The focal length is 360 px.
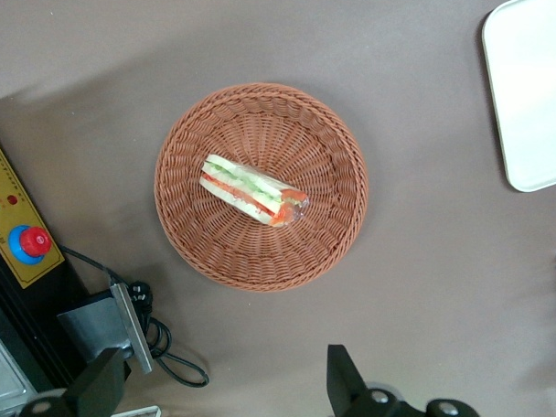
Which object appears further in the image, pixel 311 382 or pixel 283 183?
pixel 311 382

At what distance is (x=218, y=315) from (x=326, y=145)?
0.33 meters

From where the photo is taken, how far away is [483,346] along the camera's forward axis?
0.60m

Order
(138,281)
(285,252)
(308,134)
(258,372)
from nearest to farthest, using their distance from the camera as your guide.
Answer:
1. (308,134)
2. (285,252)
3. (138,281)
4. (258,372)

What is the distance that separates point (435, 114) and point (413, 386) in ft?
1.52

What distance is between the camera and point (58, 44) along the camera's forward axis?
0.49 metres

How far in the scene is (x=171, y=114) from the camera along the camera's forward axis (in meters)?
0.52

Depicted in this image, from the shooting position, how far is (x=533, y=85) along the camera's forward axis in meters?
0.49

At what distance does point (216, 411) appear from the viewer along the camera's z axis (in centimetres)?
64.1

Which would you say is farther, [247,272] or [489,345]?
[489,345]

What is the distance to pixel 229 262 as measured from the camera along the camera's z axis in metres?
0.53

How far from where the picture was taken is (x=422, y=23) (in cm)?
48.2

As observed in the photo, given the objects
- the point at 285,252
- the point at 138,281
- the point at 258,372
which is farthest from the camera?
the point at 258,372

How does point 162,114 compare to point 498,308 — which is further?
point 498,308

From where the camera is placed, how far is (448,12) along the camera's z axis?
0.48 metres

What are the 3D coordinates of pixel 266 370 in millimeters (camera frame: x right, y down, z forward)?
(-20, 285, 618)

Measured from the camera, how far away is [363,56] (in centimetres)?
49.3

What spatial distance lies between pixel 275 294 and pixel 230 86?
1.076ft

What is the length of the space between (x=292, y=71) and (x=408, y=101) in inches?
6.74

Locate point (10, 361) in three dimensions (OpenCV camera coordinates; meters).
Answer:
(-0.336, 0.192, 0.440)

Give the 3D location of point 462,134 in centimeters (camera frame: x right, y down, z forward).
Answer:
(26.9, -10.7, 51.7)

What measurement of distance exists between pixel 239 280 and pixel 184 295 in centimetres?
12.5

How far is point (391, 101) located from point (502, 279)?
13.40 inches
